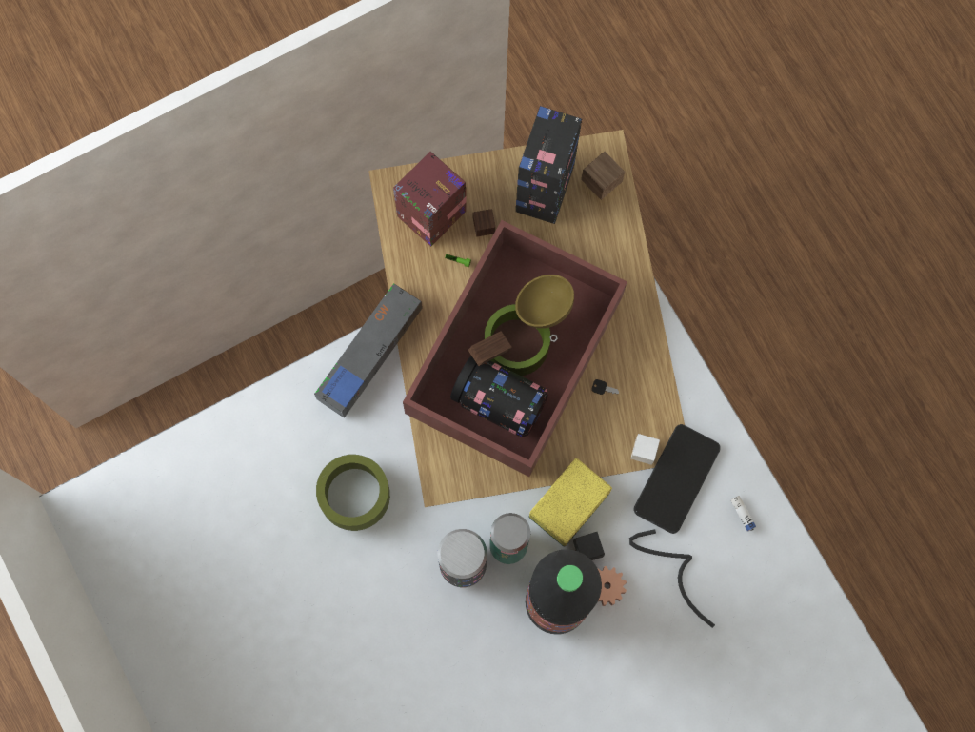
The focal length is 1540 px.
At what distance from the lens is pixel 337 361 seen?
217.7 centimetres

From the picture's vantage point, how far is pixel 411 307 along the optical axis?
2197 mm

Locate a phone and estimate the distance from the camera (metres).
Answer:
[677, 478], 2.170 metres

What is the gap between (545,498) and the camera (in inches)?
83.83

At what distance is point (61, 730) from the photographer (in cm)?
288.4

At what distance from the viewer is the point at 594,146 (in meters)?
2.300

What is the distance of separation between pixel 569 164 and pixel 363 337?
382mm

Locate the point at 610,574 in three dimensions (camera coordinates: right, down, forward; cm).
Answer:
(17.1, 28.8, 212.5)

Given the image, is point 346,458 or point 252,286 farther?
point 252,286

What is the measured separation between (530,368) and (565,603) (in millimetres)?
421

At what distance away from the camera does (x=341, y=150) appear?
245.8 centimetres

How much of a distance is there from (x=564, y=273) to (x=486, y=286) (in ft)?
0.381

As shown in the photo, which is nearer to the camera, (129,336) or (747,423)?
(129,336)

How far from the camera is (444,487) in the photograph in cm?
217.2

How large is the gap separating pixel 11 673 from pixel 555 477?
1.308m

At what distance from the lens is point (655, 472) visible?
2172 mm

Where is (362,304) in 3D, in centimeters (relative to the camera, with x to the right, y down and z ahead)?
(-25.2, -12.4, 309.1)
